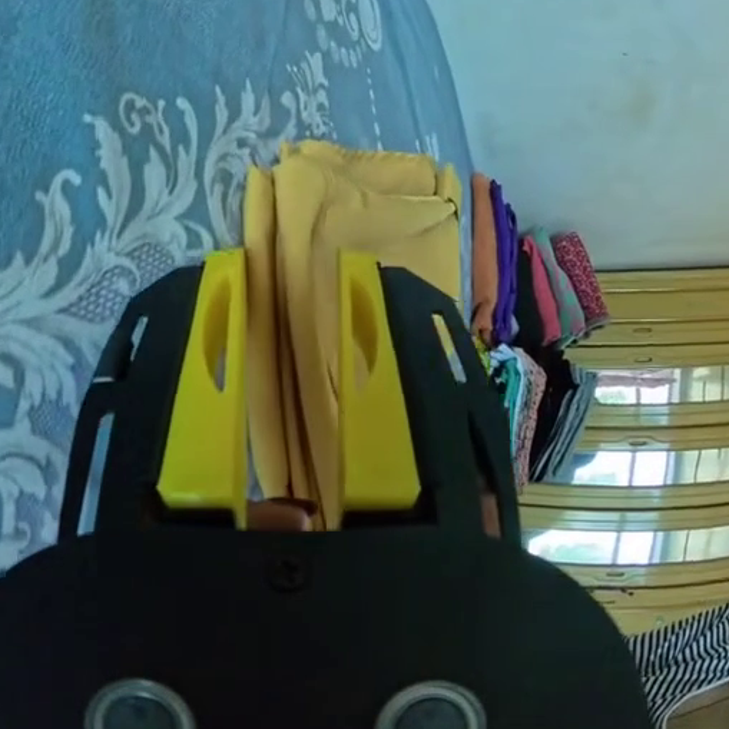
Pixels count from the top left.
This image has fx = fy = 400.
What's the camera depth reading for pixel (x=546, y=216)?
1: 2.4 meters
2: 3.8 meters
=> 1
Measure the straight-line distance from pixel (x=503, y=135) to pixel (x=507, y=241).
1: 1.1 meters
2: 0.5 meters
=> 2
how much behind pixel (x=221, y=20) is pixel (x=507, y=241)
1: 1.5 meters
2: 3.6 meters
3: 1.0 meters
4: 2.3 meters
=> 1
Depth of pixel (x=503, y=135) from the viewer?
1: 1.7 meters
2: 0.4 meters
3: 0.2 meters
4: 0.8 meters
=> 1
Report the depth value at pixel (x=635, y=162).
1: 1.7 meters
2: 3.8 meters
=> 1
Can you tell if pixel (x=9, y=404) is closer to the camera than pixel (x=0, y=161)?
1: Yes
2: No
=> 2
